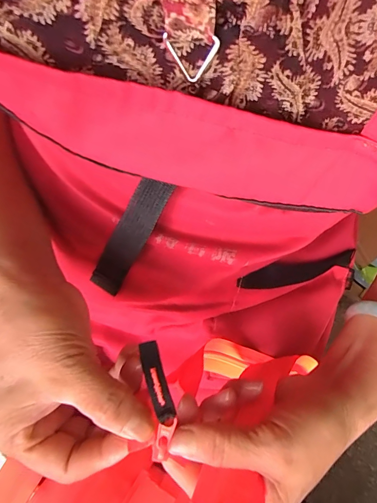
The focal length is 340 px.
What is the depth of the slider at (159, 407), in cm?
19.7
